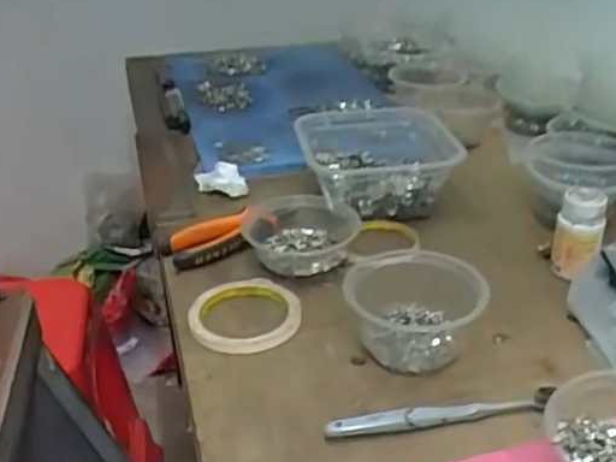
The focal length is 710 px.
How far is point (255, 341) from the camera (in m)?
0.63
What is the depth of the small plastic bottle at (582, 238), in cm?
69.3
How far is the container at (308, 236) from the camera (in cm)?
74.0
